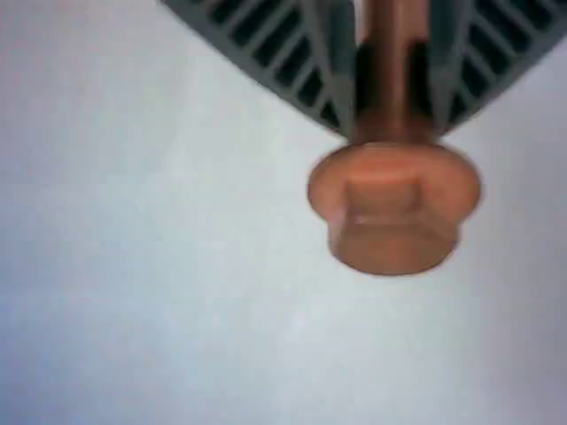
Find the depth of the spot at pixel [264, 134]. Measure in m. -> 0.173 meters
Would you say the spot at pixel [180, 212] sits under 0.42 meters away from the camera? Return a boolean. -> true
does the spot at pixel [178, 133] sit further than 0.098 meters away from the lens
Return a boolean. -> true
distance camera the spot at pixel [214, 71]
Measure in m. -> 0.170 meters
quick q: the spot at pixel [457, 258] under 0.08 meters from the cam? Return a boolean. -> false
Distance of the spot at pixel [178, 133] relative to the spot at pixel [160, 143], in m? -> 0.009 meters
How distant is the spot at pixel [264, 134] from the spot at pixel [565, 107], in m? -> 0.123 meters
